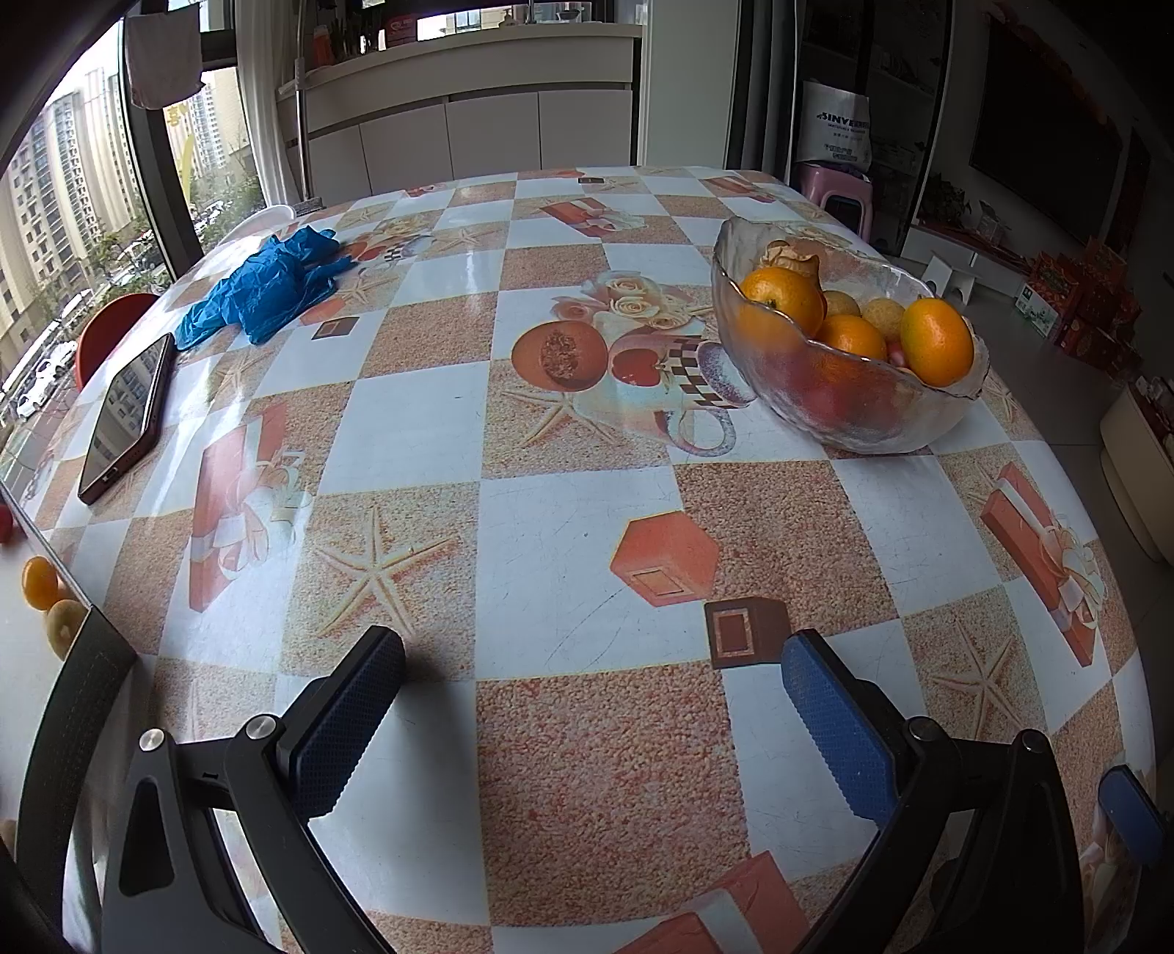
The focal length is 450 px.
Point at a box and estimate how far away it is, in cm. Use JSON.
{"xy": [666, 558], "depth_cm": 13.1}
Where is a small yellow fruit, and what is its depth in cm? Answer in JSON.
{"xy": [882, 312], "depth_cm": 16.5}
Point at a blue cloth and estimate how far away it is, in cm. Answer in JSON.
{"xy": [271, 289], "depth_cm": 20.9}
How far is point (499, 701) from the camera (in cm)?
10.6
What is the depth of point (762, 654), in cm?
11.3
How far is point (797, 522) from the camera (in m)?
0.138
